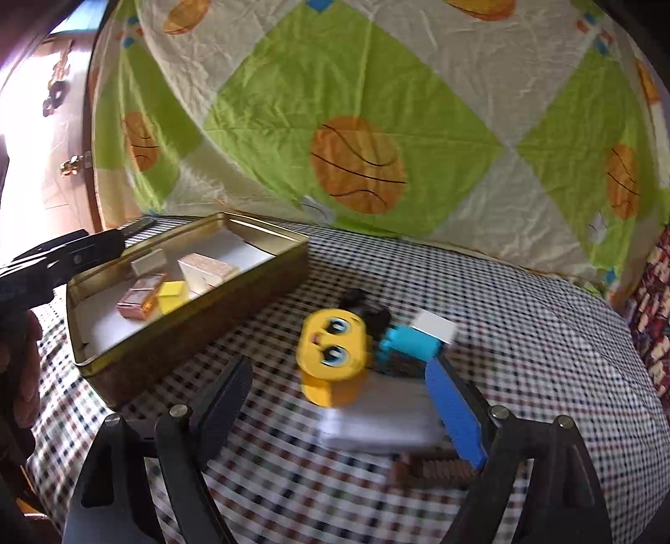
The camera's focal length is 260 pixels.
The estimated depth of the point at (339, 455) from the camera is 5.7 in.
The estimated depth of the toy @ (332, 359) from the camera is 5.7 in.
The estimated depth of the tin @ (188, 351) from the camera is 7.6 in.
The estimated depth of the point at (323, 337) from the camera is 6.3 in.
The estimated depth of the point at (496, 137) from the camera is 11.4 in.
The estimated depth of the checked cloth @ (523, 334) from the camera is 9.9 in.
